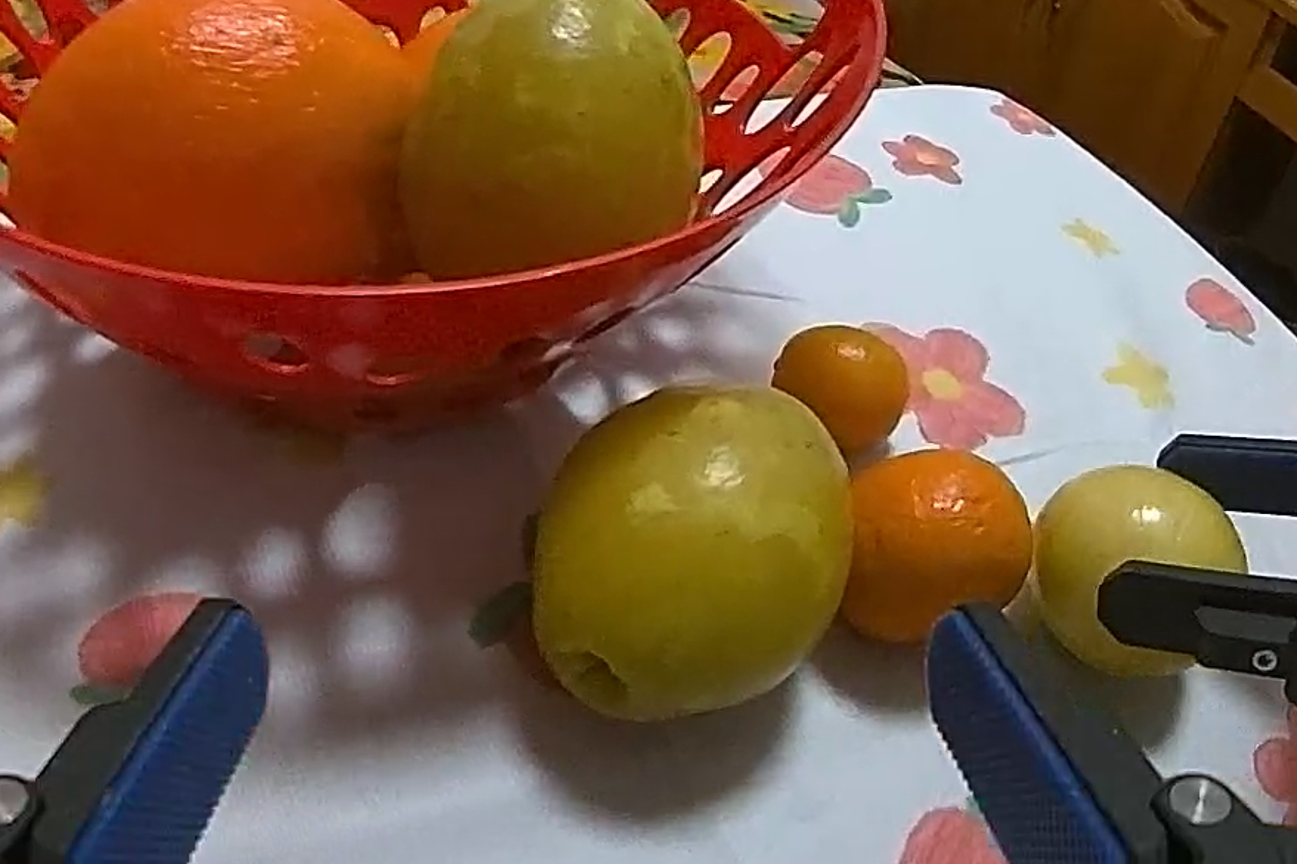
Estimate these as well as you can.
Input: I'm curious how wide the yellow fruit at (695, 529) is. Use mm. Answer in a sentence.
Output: I'd estimate 53 millimeters.
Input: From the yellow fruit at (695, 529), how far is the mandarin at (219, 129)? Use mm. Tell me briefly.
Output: Approximately 109 millimeters.
